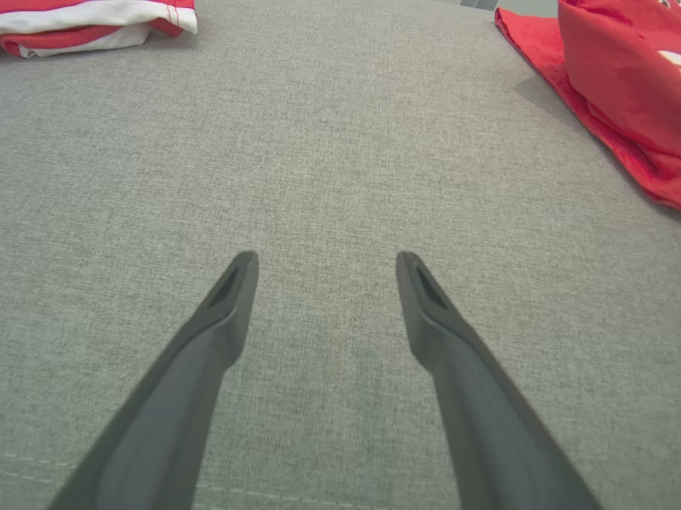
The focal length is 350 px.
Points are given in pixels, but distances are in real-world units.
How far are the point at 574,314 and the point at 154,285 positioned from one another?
0.572 feet

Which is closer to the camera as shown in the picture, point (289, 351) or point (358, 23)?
point (289, 351)

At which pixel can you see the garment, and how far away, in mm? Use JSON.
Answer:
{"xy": [635, 91], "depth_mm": 195}

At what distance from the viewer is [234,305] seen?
0.274 ft

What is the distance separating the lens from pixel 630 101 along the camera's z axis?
0.652 ft

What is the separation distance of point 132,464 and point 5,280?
0.12 m

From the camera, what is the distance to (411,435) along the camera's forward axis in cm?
12.3

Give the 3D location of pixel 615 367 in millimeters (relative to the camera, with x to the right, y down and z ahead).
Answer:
(110, 45, 144)

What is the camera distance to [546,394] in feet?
0.45

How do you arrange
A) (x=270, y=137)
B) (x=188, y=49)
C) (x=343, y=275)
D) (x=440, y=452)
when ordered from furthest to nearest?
1. (x=188, y=49)
2. (x=270, y=137)
3. (x=343, y=275)
4. (x=440, y=452)

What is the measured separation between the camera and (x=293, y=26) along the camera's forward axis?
0.25 m

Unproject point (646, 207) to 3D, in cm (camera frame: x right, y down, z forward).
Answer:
(16.1, -2.5, 18.8)

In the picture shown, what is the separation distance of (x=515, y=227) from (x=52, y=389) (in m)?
0.20

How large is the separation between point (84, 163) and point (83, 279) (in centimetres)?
6.3

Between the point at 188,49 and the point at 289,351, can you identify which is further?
the point at 188,49

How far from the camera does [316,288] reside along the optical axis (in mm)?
142

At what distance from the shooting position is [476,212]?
17.2cm

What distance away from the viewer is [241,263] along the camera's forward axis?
9.9cm
